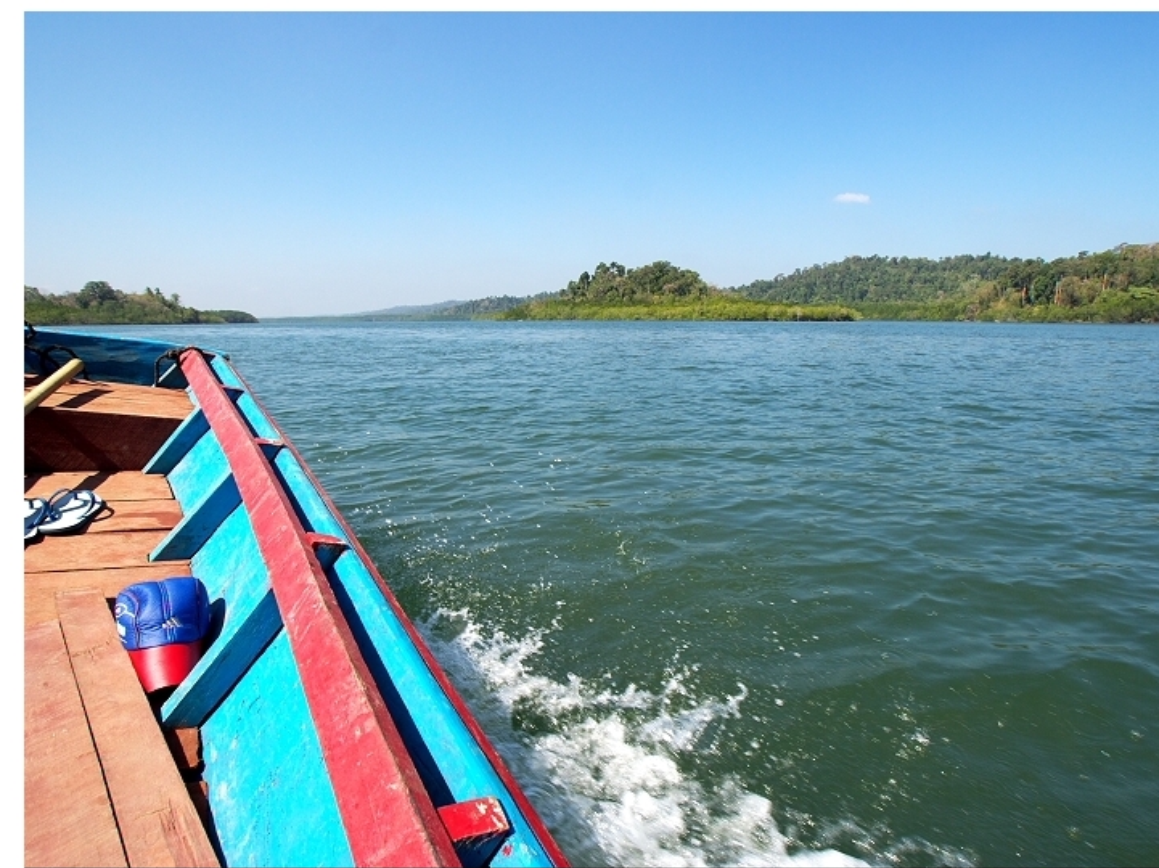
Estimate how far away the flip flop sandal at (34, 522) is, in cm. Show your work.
Edges: (30, 498), (29, 542)
True size ≈ 23.3 cm
Apparent size = √((30 − 29)² + (542 − 498)²) = 44 px
Focal length ≈ 630 px
Distance = focal length × true size ÷ apparent size = 630 × 23.3 ÷ 44 = 333.6 cm
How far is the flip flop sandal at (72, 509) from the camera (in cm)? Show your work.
Edges: (38, 529), (102, 497)
True size ≈ 38.6 cm
Apparent size = √((102 − 38)² + (529 − 497)²) = 72 px
Distance = focal length × true size ÷ apparent size = 630 × 38.6 ÷ 72 = 337.8 cm
